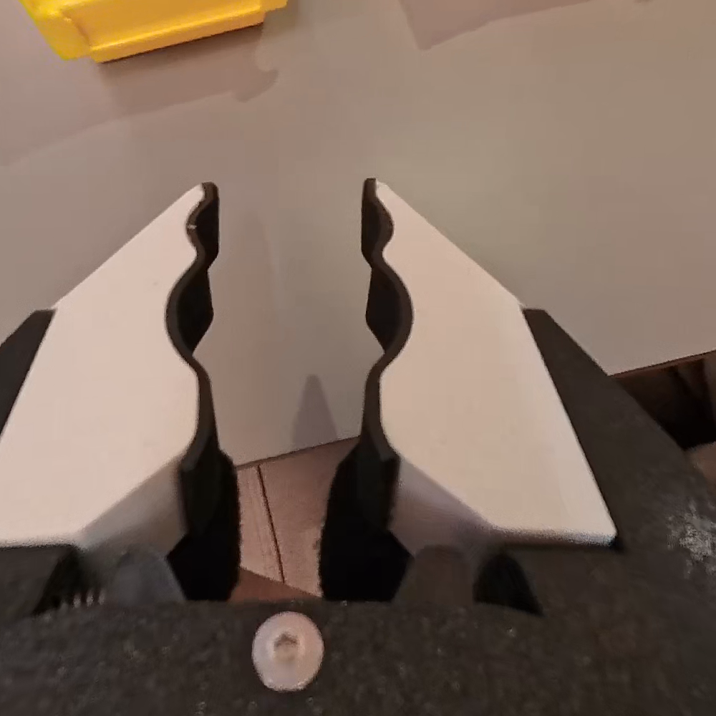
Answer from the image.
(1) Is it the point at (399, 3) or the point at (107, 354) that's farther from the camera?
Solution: The point at (399, 3)
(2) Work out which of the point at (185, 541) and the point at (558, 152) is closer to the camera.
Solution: The point at (185, 541)
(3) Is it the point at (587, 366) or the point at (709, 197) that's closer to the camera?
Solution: The point at (587, 366)
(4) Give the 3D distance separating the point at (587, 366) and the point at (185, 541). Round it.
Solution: Approx. 16 cm
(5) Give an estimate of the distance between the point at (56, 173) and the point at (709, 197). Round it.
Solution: Approx. 27 cm
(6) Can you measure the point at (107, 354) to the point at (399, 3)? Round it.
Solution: Approx. 24 cm
